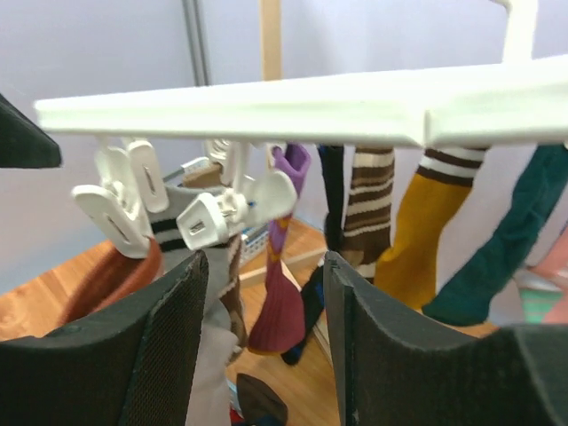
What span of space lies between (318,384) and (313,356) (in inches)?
1.79

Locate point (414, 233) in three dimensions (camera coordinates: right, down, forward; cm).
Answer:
(11.3, 1.8, 33.0)

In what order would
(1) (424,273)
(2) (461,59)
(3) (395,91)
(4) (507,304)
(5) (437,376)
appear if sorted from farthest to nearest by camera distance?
(4) (507,304) > (2) (461,59) > (1) (424,273) > (3) (395,91) > (5) (437,376)

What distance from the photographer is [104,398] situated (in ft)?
0.199

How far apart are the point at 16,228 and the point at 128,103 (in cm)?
73.6

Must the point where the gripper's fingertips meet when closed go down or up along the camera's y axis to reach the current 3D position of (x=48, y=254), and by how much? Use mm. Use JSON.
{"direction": "down", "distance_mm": 66}

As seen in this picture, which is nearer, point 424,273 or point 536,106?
point 536,106

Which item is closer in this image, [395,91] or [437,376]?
[437,376]

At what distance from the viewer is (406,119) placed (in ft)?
0.260

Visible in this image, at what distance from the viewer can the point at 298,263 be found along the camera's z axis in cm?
72.2

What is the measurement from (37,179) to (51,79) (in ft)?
0.611

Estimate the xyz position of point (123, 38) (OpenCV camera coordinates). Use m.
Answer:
(-0.308, -0.335, 0.726)

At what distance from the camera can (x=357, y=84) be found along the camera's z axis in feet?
0.278

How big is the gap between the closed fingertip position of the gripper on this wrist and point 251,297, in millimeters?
541

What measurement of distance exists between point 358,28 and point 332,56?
0.065 meters

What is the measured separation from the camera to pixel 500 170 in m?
0.522

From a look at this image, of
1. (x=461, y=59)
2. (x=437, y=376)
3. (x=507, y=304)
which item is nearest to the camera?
(x=437, y=376)

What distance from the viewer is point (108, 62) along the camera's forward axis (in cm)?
72.2

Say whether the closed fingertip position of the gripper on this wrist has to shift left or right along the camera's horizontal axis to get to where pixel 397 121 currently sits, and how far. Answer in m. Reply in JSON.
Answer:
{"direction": "right", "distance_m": 0.030}

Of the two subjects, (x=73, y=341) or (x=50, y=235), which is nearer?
(x=73, y=341)

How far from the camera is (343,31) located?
0.598 metres

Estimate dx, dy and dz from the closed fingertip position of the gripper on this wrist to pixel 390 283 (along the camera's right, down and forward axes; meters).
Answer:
(0.106, 0.047, 0.205)

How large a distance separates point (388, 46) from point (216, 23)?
15.53 inches

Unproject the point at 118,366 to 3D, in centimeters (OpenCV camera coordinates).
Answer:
(-2.8, 2.6, 6.5)

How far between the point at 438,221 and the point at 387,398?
0.284 meters

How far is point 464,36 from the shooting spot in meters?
0.485

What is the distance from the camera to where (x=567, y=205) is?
1.611ft
